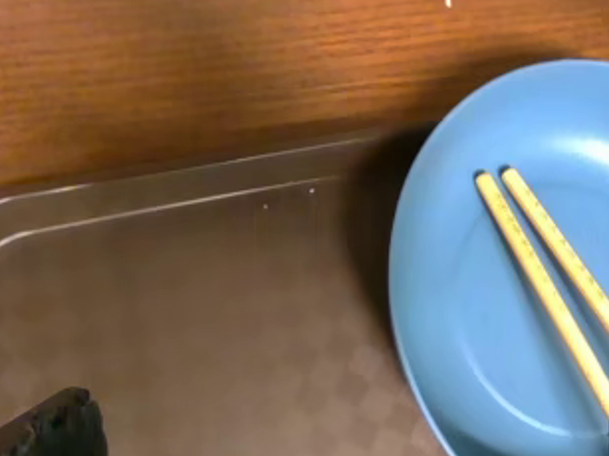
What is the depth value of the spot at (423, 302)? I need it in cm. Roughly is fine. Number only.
28
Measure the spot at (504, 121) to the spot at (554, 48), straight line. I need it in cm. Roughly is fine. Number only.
8
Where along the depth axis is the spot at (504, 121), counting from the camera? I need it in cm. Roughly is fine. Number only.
28
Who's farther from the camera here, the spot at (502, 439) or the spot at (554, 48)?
spot at (554, 48)
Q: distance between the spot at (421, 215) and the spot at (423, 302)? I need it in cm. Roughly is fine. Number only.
4
